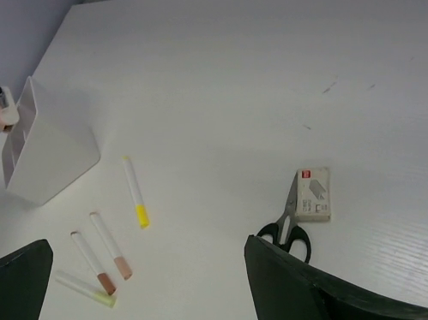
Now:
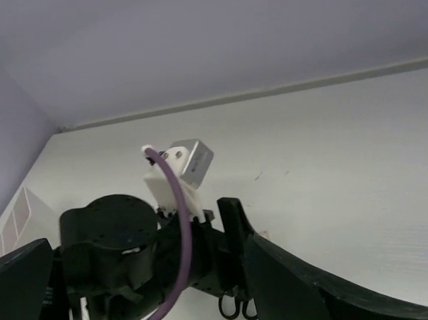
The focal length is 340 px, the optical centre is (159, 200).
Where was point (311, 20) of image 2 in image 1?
out of view
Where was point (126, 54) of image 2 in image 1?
out of view
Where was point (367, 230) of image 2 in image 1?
out of view
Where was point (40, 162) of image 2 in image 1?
[57, 42]
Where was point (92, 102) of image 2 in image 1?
out of view
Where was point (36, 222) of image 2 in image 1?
[44, 126]
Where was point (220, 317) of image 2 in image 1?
hidden
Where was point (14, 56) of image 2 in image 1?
out of view
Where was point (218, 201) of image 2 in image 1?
moved
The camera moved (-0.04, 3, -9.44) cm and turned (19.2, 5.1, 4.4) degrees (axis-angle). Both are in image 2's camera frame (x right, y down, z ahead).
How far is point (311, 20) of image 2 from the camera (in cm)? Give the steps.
In image 1: out of view, so can't triangulate
Depth ~ 53.2 cm
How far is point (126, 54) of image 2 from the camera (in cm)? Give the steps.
In image 1: out of view, so can't triangulate
Depth ~ 71.4 cm
